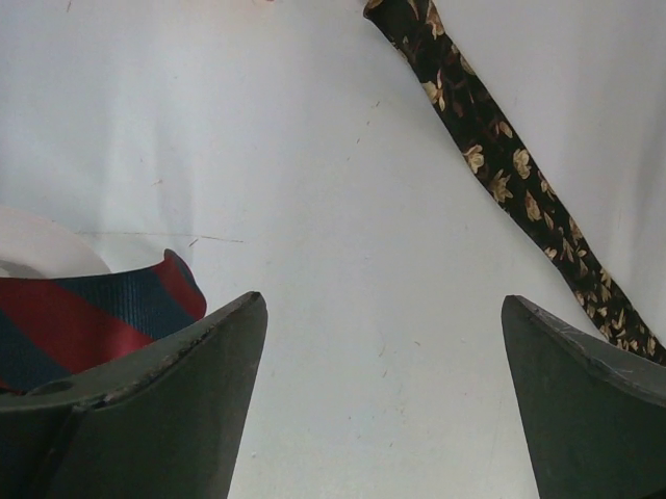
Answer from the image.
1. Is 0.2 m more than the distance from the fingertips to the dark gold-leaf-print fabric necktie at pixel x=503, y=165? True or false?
false
